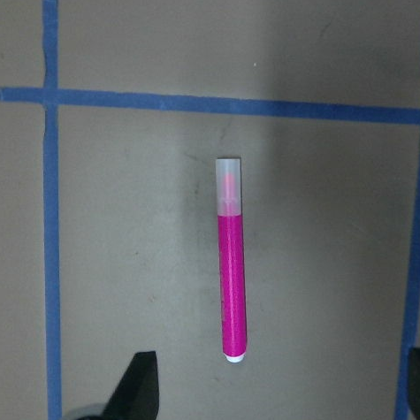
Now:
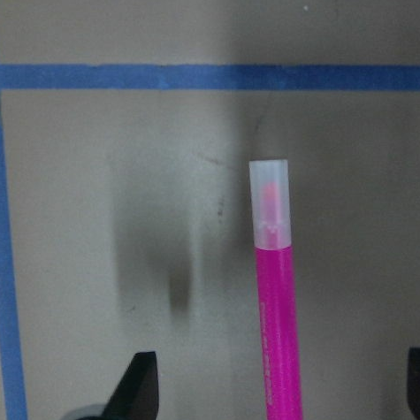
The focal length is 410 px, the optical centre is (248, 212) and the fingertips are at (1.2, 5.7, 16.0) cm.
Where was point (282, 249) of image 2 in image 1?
[234, 216]
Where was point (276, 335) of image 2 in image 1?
[228, 269]
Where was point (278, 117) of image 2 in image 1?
[235, 131]
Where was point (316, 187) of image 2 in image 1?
[257, 177]
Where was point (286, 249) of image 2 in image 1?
[237, 217]
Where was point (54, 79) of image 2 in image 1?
[93, 100]
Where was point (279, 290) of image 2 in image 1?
[232, 242]
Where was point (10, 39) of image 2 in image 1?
[66, 73]
